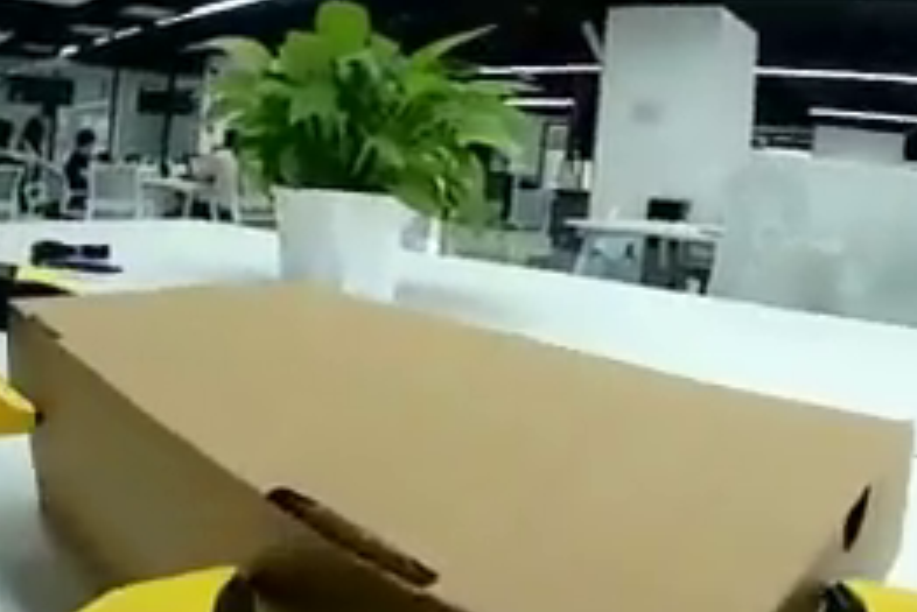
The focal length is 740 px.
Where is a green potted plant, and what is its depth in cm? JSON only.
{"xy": [365, 138], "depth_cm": 74.9}
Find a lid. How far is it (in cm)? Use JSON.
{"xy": [621, 515], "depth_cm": 11.5}
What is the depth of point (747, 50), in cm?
512.9
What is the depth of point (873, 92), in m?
4.88
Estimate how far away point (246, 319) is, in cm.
22.7
